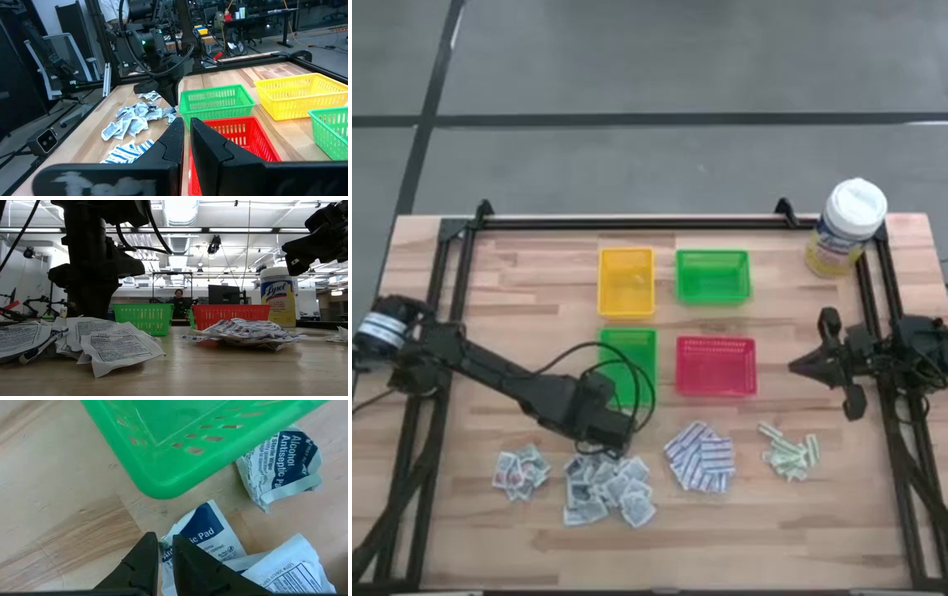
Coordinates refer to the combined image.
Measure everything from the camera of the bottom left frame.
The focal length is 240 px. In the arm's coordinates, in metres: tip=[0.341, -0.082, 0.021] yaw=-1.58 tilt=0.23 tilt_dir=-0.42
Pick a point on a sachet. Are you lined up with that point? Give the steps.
Sachet: pixel (201, 539)
Where the gripper would land: (162, 535)
Gap right in the image: about 0.020 m
Gap up in the image: about -0.002 m
Image right, in the arm's axes = (cos(yaw), sin(yaw)) = (cos(-1.58), sin(-1.58)) = (-0.009, -1.000)
Image up, in the arm's axes = (-sin(yaw), cos(yaw)) = (1.000, -0.009)
Move = gap right * image right + gap up * image up = 0.020 * (-0.009, -1.000) + (-0.002) * (1.000, -0.009) = (-0.002, -0.020) m
New position = tip + move = (0.341, -0.082) + (-0.002, -0.020) = (0.339, -0.102) m
Distance to move = sqrt((-0.002)^2 + (-0.020)^2) = 0.02010 m
Lined up (within 0.02 m)? 0.02010 >= 0.02, so no
